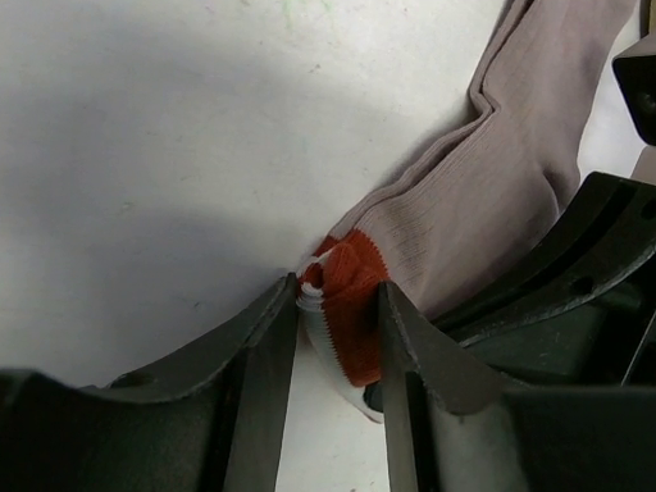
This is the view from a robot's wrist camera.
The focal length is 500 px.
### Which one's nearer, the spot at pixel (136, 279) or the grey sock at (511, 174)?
spot at pixel (136, 279)

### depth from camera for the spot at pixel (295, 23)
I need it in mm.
129

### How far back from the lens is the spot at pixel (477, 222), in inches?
7.9

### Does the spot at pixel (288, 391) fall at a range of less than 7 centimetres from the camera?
no

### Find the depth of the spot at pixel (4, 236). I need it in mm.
104

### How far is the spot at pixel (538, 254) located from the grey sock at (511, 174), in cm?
3.7

